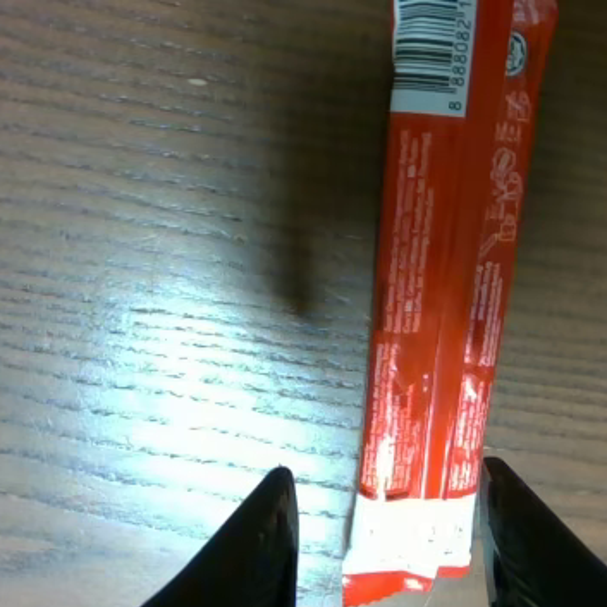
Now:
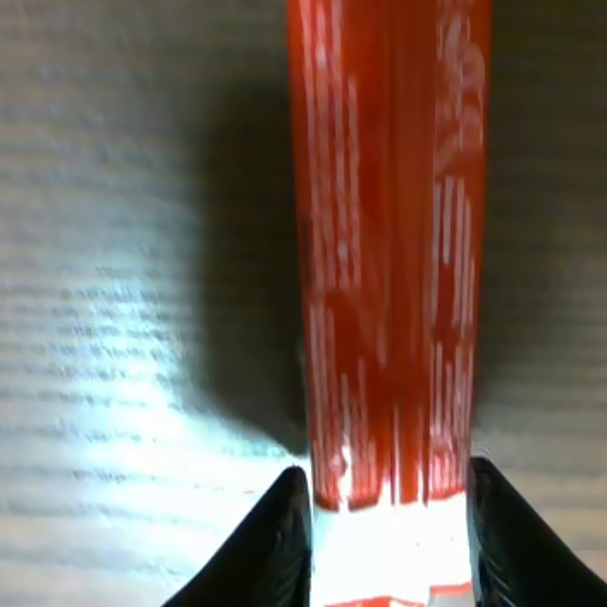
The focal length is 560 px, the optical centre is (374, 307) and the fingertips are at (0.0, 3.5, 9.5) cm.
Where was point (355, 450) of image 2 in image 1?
[397, 451]
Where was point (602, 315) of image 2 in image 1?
[588, 367]
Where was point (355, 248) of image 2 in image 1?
[416, 306]
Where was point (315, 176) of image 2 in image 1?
[396, 253]
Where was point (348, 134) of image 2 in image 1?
[423, 224]
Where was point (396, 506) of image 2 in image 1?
[422, 499]
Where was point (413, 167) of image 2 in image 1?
[465, 249]
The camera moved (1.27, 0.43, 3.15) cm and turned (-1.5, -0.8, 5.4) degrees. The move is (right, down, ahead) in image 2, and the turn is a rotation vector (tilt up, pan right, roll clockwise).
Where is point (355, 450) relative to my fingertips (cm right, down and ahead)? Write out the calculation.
Same point in image 1: (397, 451)
Lens distortion: small
Corrected for the turn = (397, 451) rotated by (1.5, 0.8, -5.4) degrees = (417, 432)
Parallax in x = 417 - 355 = 62 px
Pixels from centre = 417 - 374 = 43 px
Depth = (focal length × move right - pixels from centre × move ahead) / parallax = (560 × 1.27 - 43 × 3.15) / 62 = (711.2 - 135.45) / 62 = 575.75 / 62 = 9.3 cm
Right of the camera = (x - centre x) × depth / focal length = (355 - 374) × 9.3 / 560 = -0.3 cm
Down from the camera = (y - centre y) × depth / focal length = (450 - 307) × 9.3 / 560 = 2.4 cm
From the fingertips = (right, down, depth) - fingertips = (-0.3, 2.4, 9.3) - (0.0, 3.5, 9.5) = (-0.3, -1.1, -0.2) cm
Between the fingers? maybe
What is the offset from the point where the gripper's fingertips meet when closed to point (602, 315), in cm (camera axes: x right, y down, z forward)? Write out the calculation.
Same point in image 1: (588, 367)
Lens distortion: small
Corrected for the turn = (588, 367) rotated by (1.5, 0.8, -5.4) degrees = (601, 332)
Parallax in y = 332 - 315 = 17 px
Pixels from centre = 332 - 307 = 25 px
Depth = (focal length × move down - pixels from centre × move ahead) / parallax = (560 × 0.43 - 25 × 3.15) / 17 = (240.8 - 78.75) / 17 = 162.05 / 17 = 9.5 cm
Right of the camera = (x - centre x) × depth / focal length = (602 - 374) × 9.5 / 560 = 3.9 cm
Down from the camera = (y - centre y) × depth / focal length = (315 - 307) × 9.5 / 560 = 0.1 cm
From the fingertips = (right, down, depth) - fingertips = (3.9, 0.1, 9.5) - (0.0, 3.5, 9.5) = (3.9, -3.4, 0.0) cm
Between the fingers? no
